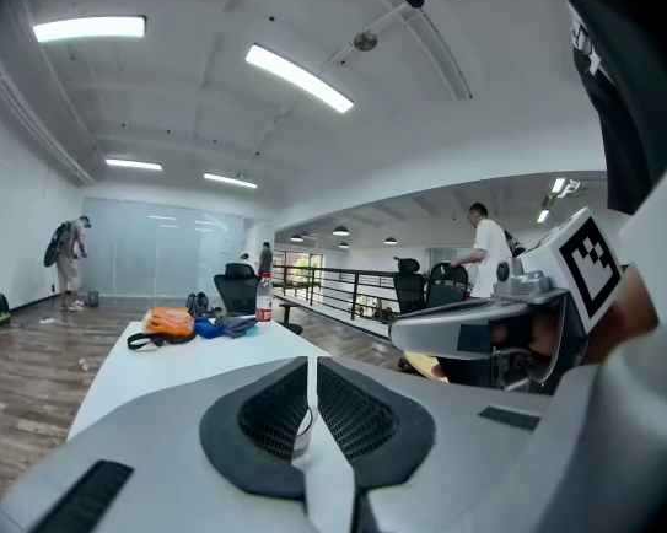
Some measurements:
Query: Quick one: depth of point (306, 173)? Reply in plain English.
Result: Somewhere near 443 cm.
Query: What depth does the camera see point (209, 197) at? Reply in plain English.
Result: Roughly 427 cm from the viewpoint.
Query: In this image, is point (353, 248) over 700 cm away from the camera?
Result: no
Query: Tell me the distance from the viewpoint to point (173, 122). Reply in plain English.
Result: Its depth is about 237 cm.
